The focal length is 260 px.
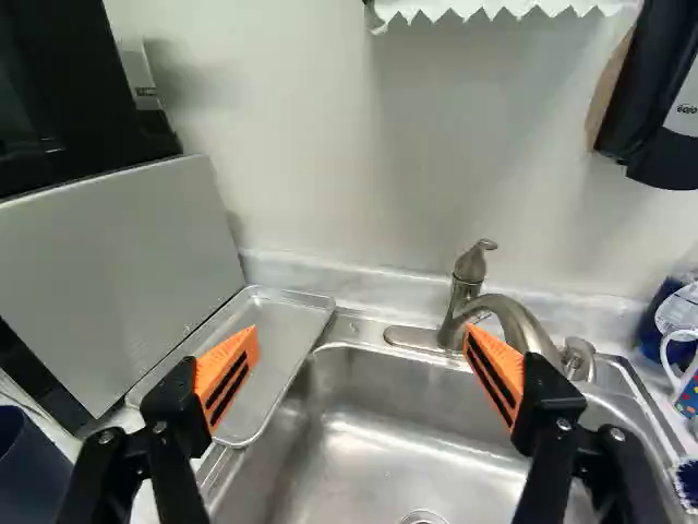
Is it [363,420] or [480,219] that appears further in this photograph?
[363,420]

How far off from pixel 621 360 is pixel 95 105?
0.913m

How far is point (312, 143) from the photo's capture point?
0.481m

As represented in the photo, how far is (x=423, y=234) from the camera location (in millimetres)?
514

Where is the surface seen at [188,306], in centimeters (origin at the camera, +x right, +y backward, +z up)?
(-31.5, -48.0, -6.1)

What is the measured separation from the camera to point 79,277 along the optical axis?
0.314 meters

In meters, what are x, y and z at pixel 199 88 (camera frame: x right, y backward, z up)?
(-0.298, -0.481, 0.345)

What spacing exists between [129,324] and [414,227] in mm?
497

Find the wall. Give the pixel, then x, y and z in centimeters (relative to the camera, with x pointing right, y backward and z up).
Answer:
[307, 164], at (-10.0, -50.3, 21.0)

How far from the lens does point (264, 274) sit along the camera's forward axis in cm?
64.2

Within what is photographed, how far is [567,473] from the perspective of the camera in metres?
0.087

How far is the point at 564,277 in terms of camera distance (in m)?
0.485

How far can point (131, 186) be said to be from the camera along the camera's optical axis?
35.8 centimetres

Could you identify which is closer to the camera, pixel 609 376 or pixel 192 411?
pixel 192 411

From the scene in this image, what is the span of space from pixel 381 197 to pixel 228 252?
0.343m

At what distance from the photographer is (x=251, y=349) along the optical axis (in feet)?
0.568

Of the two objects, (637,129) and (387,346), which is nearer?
(637,129)

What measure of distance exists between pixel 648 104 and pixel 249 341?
47.4 centimetres
